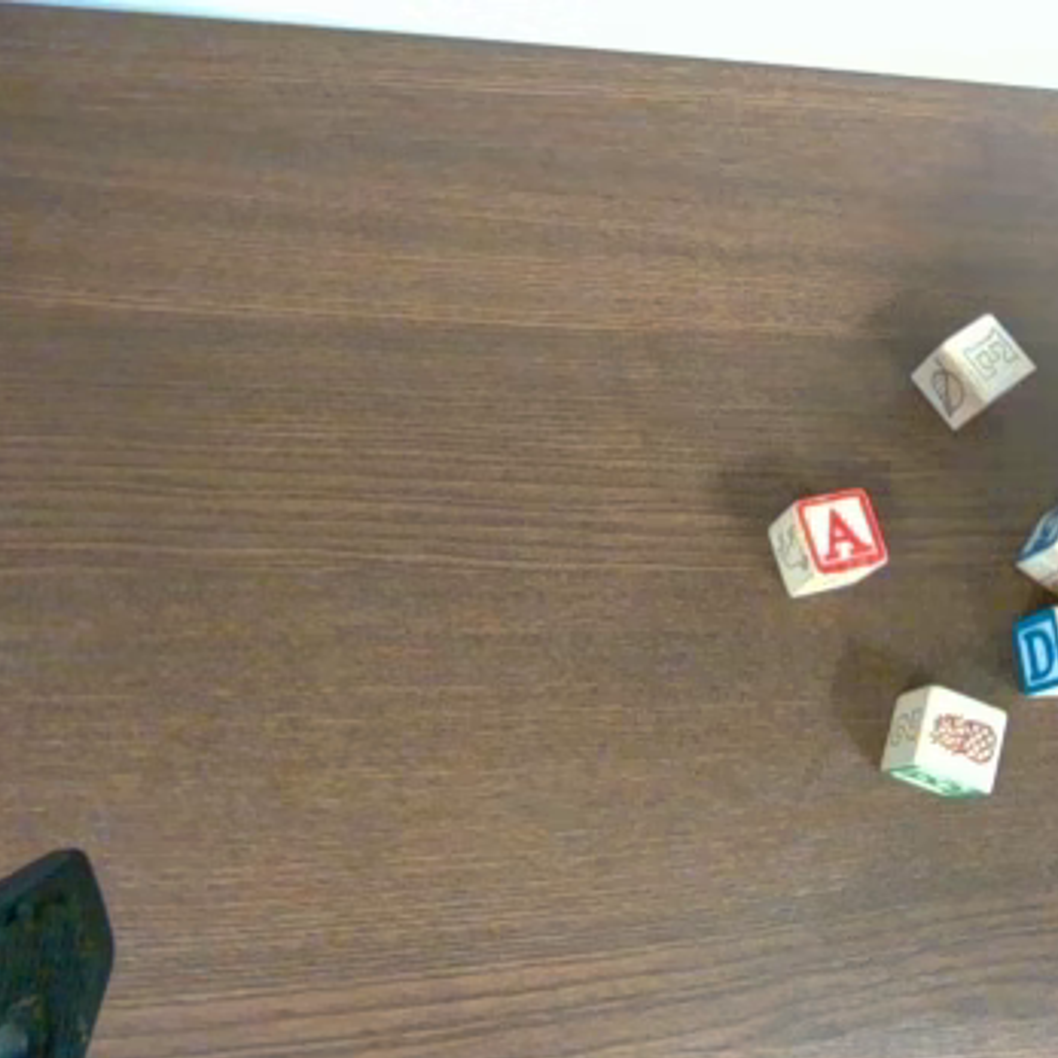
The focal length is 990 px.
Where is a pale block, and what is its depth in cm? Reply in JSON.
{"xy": [946, 730], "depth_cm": 35.3}
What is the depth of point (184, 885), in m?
0.325
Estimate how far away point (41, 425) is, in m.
0.366
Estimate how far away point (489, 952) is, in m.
0.334
